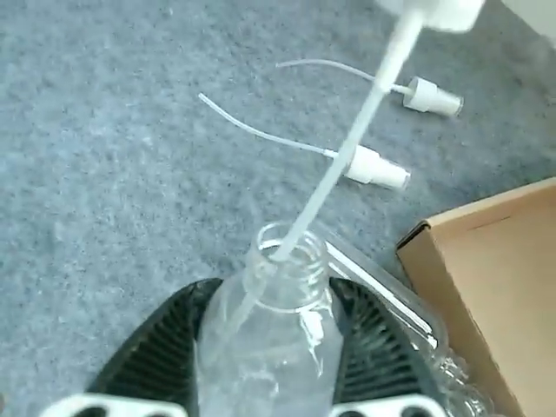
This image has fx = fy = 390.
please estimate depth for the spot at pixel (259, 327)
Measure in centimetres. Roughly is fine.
11 cm.
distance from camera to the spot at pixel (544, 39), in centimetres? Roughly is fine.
39 cm.
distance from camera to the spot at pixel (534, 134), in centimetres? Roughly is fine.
32 cm.
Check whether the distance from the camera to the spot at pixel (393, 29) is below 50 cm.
Yes.
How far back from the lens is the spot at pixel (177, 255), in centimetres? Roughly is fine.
22 cm.
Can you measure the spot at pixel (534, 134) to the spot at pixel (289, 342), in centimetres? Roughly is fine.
31 cm.
